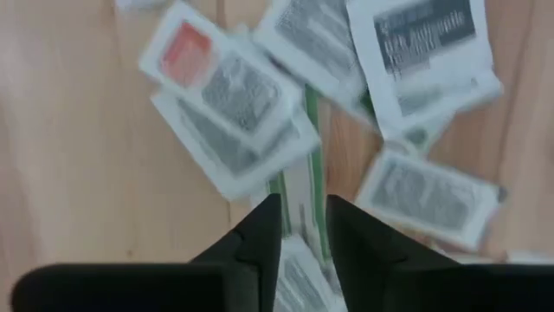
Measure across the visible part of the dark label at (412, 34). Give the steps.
True size ≈ 3.7 cm
Opposite edges: (380, 46), (471, 15)
Size in pixels = √((471 − 380)² + (46 − 15)²) = 96 px
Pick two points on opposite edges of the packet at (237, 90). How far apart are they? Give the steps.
True size ≈ 6.3 cm
Opposite edges: (156, 32), (284, 124)
Size in pixels = √((284 − 156)² + (124 − 32)²) = 158 px
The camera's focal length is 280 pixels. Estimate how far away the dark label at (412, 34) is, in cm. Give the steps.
Distance = focal length × true size / size in pixels = 280 × 3.7 / 96 = 10.8 cm
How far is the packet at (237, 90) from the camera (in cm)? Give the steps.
Distance = focal length × true size / size in pixels = 280 × 6.3 / 158 = 11.2 cm
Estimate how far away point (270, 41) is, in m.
0.110
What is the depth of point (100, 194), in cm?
12.7
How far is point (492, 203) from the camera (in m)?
0.129
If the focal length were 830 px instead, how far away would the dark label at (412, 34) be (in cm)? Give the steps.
Distance = focal length × true size / size in pixels = 830 × 3.7 / 96 = 32.0 cm
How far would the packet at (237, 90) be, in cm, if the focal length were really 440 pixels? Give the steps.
Distance = focal length × true size / size in pixels = 440 × 6.3 / 158 = 17.5 cm
